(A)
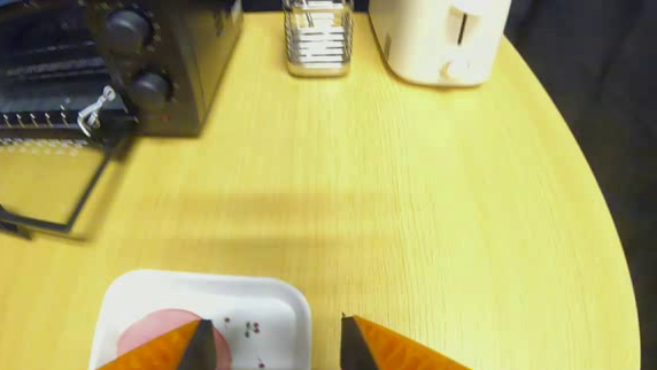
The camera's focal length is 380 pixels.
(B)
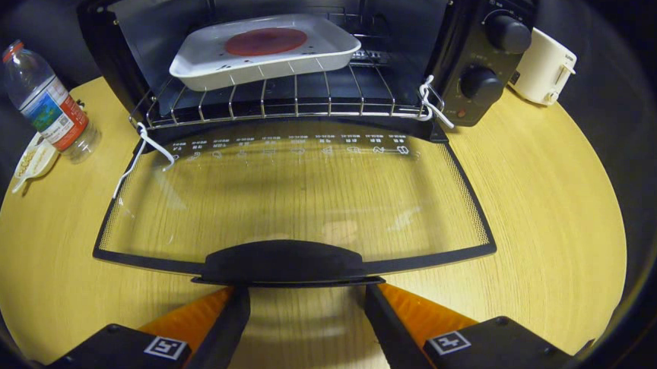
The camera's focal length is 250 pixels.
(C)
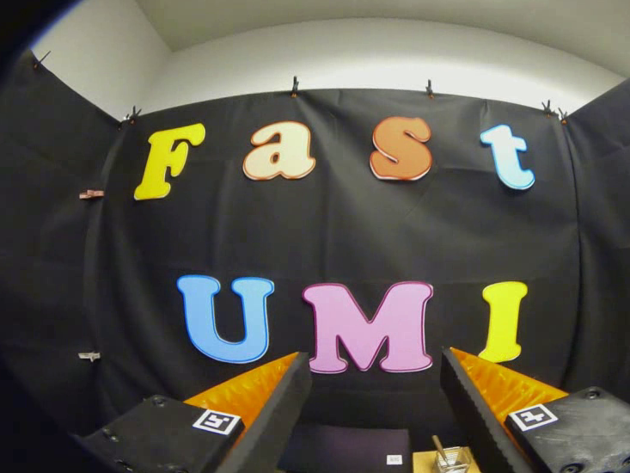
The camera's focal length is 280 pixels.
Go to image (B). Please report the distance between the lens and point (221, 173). 17.8 centimetres.
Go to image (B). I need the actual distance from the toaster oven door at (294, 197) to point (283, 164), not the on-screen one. 3.2 centimetres.
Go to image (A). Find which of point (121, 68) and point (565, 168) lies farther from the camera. Point (565, 168).
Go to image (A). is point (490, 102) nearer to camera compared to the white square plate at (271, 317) No.
